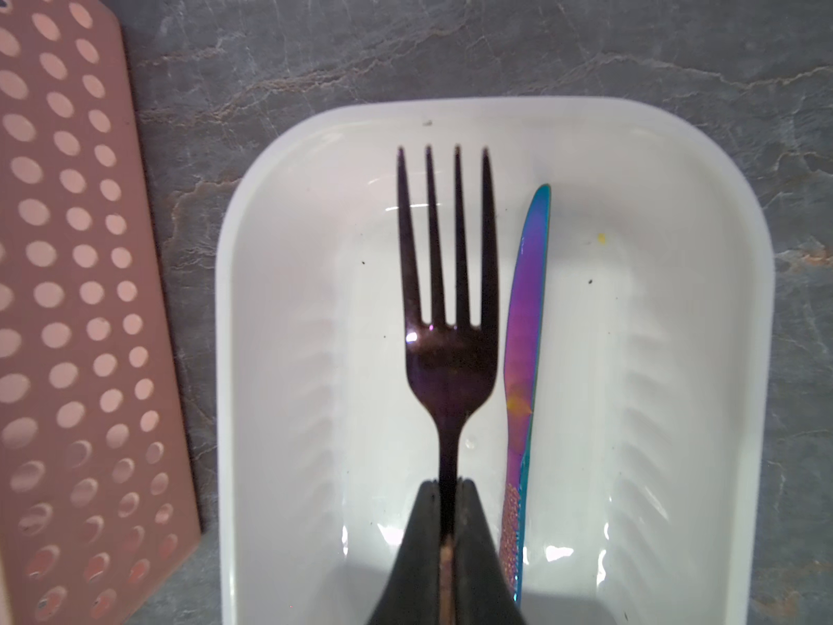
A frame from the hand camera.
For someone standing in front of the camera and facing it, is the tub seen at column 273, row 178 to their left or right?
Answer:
Right.
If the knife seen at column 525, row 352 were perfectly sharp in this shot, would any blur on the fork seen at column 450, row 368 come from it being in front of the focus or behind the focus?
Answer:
In front of the focus.
